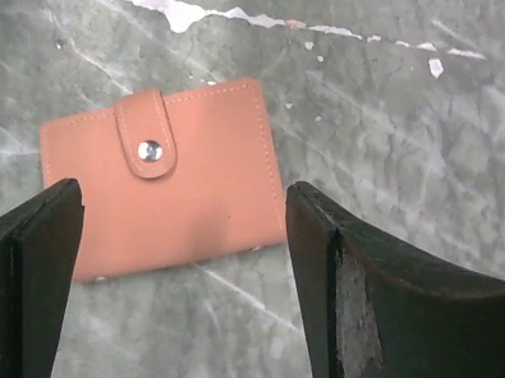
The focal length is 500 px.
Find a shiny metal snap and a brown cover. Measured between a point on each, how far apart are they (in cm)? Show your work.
Shiny metal snap: at (148, 151), depth ~ 22.0 cm
Brown cover: at (209, 202), depth ~ 21.8 cm
Offset across the image ~ 3.4 cm
Depth offset = 22.0 - 21.8 = 0.2 cm
Straight-line distance = sqrt(offset across the image**2 + depth offset**2) = sqrt(3.4**2 + 0.2**2) = 3.4 cm
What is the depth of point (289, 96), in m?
0.242
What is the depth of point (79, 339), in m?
0.242
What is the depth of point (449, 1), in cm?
23.8
